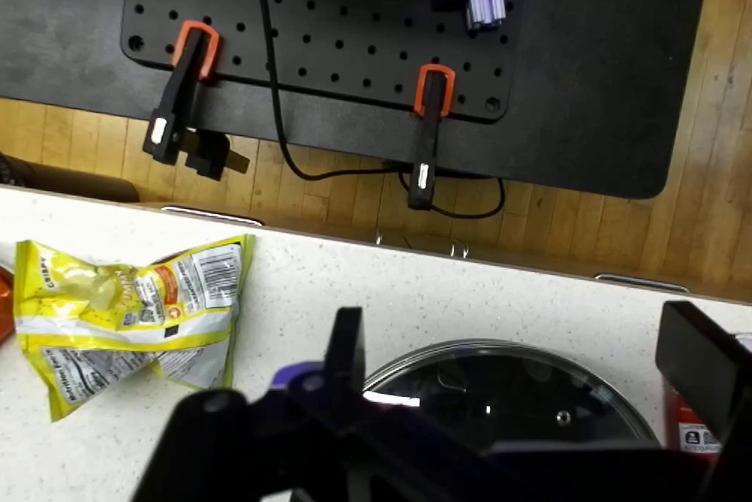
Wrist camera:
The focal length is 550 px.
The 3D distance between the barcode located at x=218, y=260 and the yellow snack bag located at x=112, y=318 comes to 7.7 cm.
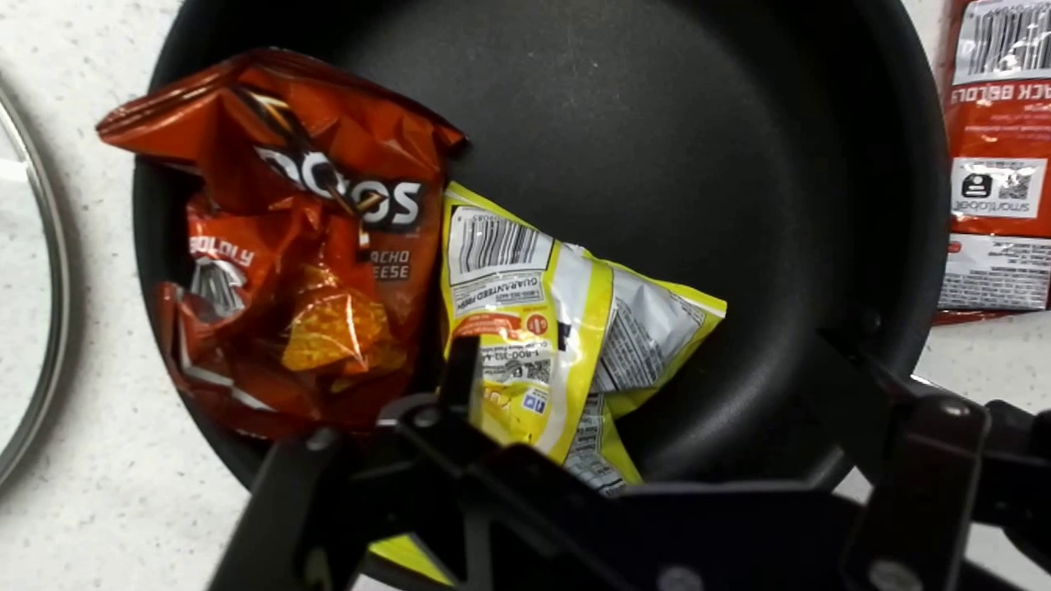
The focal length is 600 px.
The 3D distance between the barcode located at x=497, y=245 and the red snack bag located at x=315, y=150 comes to 7.4 cm.
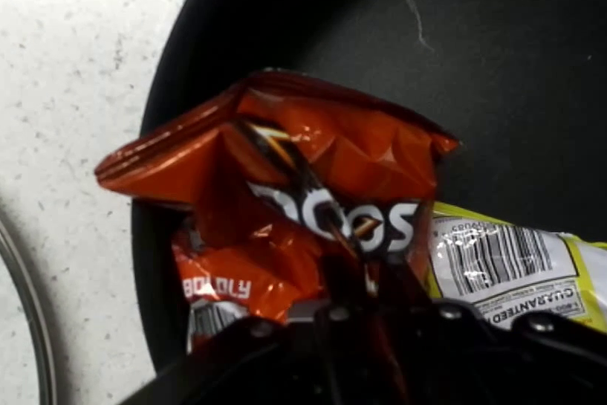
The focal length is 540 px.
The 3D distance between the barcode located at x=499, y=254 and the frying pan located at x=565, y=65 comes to 8.4 cm.
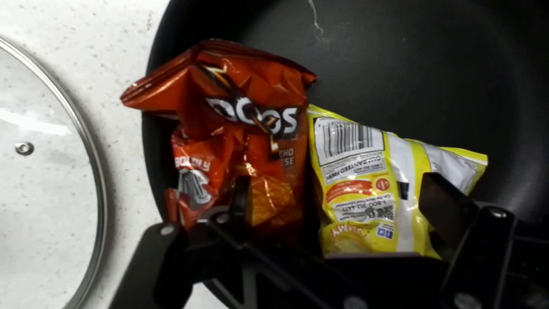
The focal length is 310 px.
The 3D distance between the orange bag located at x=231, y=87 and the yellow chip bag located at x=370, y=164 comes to 9.1 cm.
